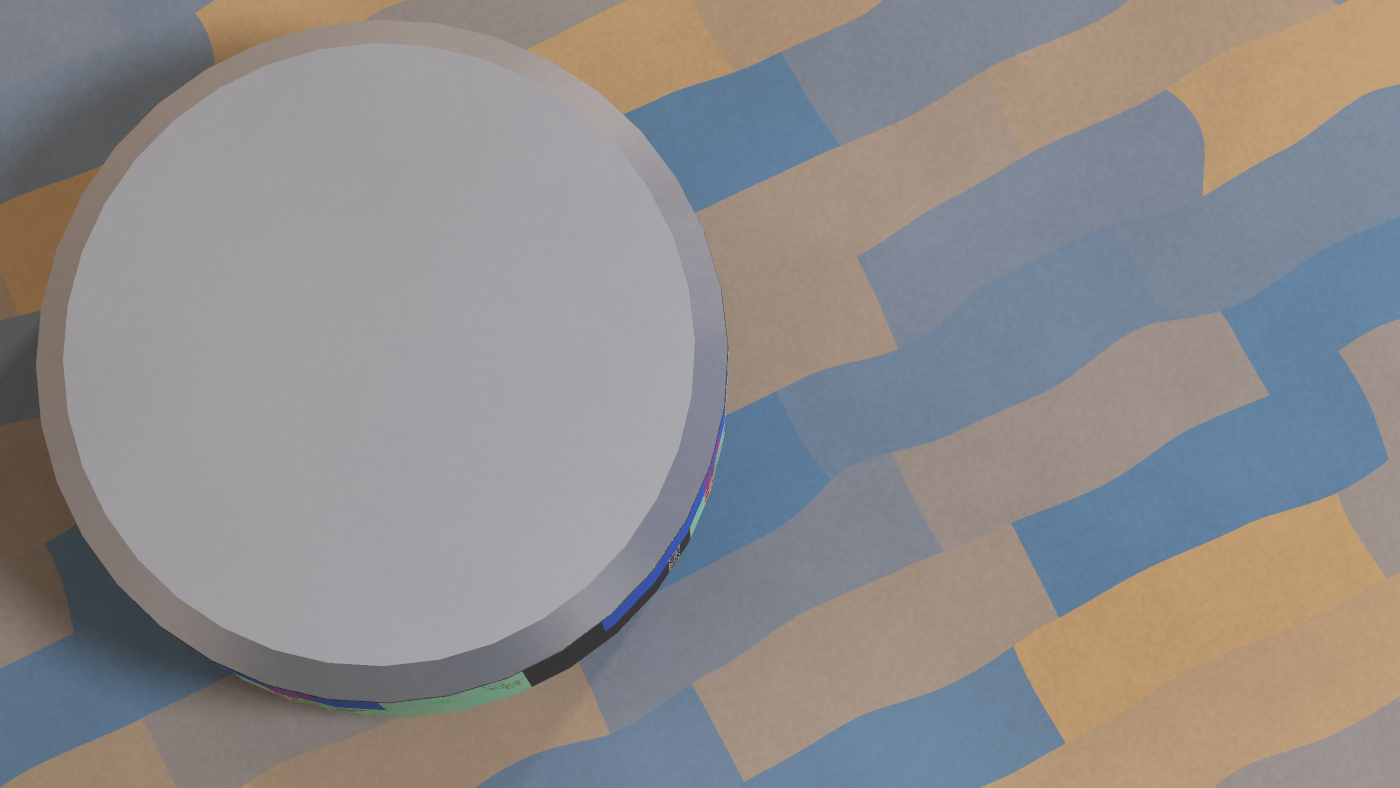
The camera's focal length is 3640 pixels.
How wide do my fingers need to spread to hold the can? About 8.4 centimeters
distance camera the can About 44.3 centimeters
